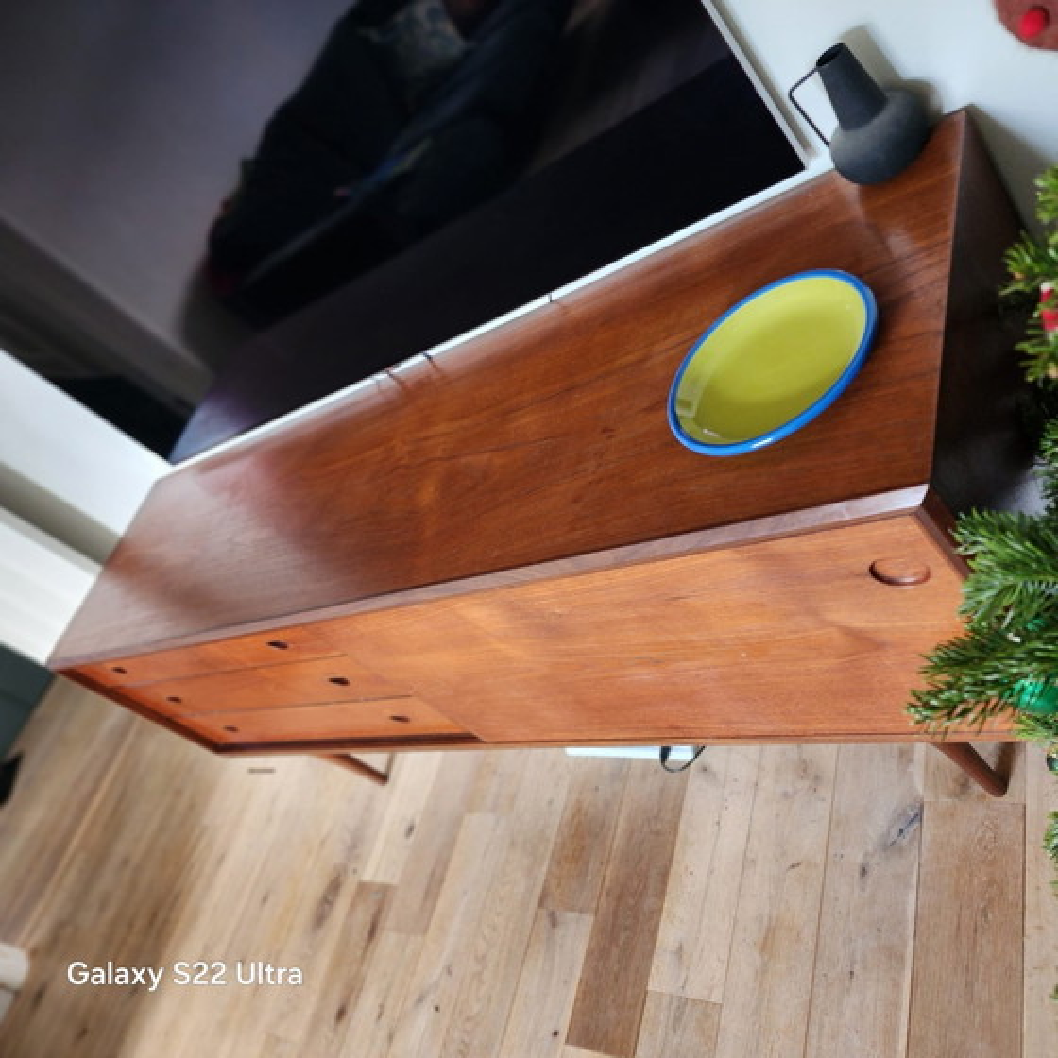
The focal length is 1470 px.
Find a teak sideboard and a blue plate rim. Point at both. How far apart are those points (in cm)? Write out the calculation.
Teak sideboard: at (590, 514), depth: about 190.3 cm
Blue plate rim: at (813, 405), depth: about 172.2 cm
Difference in the image plane: about 28.4 cm
Depth difference = 190.3 - 172.2 = 18.1 cm
Distance = sqrt(difference in the image plane^2 + depth difference^2) = sqrt(28.4^2 + 18.1^2) = 33.7 cm
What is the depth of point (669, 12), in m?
1.91
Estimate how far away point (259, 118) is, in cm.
245.9
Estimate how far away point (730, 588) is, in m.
1.81
